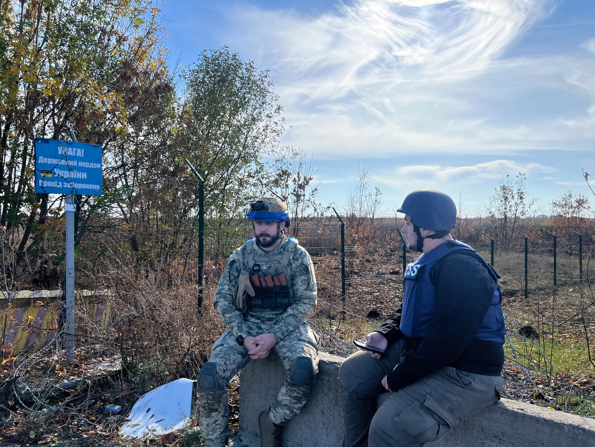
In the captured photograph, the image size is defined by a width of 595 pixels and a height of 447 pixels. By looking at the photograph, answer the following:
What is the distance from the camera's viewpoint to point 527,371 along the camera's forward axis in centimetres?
303

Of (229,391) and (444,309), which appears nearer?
(444,309)

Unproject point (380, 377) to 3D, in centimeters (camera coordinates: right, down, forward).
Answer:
(46, 84, 219)

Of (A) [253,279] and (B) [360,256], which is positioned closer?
(A) [253,279]

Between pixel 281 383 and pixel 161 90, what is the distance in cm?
703

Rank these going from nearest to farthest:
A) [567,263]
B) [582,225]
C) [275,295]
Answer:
[275,295]
[567,263]
[582,225]

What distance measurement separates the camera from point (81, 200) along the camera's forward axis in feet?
19.4

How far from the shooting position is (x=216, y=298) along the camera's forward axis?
302 cm

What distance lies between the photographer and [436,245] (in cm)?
213

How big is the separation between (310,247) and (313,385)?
523 centimetres

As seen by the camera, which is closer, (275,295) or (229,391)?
(275,295)

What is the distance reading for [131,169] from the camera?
735 centimetres

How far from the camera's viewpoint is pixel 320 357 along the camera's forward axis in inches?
108

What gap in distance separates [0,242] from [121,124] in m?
3.09

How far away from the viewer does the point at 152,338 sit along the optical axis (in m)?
3.87

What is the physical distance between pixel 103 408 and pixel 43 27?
555 cm

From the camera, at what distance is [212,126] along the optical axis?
1125cm

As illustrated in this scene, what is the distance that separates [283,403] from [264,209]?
136 cm

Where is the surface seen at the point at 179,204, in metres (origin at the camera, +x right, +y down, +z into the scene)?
(-1.79, -0.28, 6.04)

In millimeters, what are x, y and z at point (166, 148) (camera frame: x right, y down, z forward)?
(-2741, -1563, 8336)

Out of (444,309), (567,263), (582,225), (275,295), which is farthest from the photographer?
(582,225)

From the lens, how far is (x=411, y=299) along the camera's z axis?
6.68ft

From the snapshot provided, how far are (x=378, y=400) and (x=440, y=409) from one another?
50 cm
